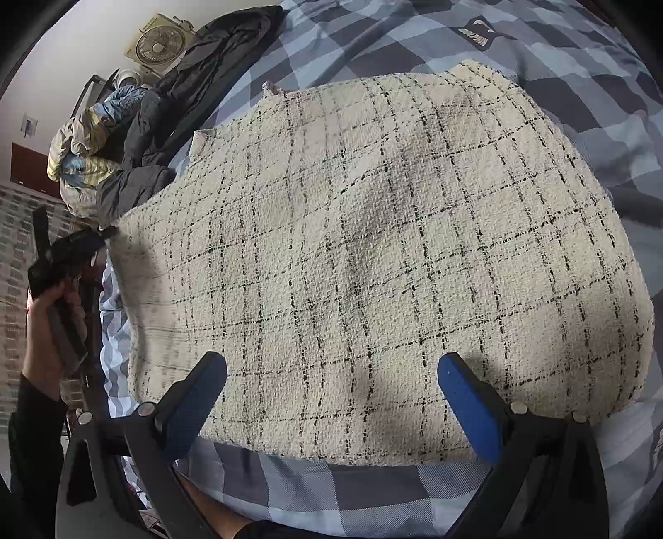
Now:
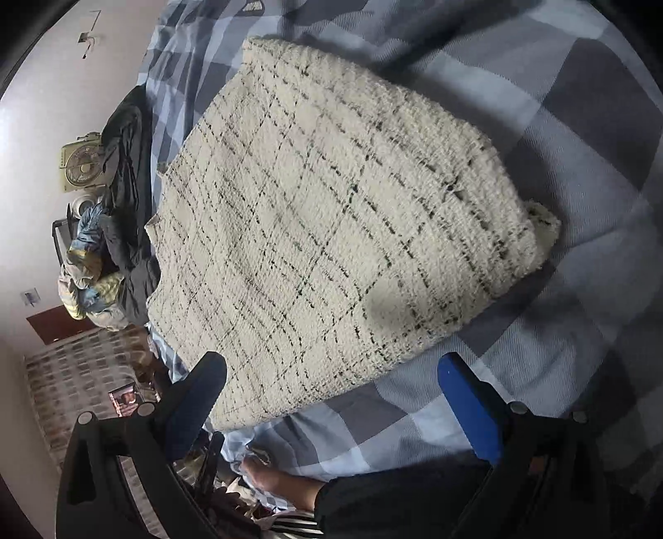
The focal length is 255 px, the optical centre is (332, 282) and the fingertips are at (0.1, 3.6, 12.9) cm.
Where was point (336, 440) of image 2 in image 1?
[309, 495]
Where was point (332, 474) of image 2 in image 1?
[278, 521]
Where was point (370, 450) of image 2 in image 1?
[356, 519]
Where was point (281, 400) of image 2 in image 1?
[289, 444]
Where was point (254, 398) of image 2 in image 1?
[240, 421]
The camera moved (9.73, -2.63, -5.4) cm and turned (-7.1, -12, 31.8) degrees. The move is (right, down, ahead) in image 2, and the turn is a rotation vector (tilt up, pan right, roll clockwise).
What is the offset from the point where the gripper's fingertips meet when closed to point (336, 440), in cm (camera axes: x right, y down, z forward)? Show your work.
Same point in image 1: (309, 495)
Lens distortion: too large to triangulate
Depth by eye: about 21.6 cm
Right of the camera: about 0.4 cm
Down from the camera: about 15.5 cm
From the fingertips = (right, down, depth) - fingertips = (0.4, 15.5, 21.6) - (0.1, 3.6, 12.9) = (0.3, 11.9, 8.7) cm
Would closing now pinch that exact spot? no
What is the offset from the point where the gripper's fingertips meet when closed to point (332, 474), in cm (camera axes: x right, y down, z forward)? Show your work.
Same point in image 1: (278, 521)
Lens distortion: too large to triangulate
Depth by eye: about 22.2 cm
Right of the camera: about 0.0 cm
Down from the camera: about 20.9 cm
From the fingertips = (right, down, depth) - fingertips = (0.0, 20.9, 22.2) - (0.1, 3.6, 12.9) = (-0.1, 17.3, 9.3) cm
Would closing now pinch that exact spot? no
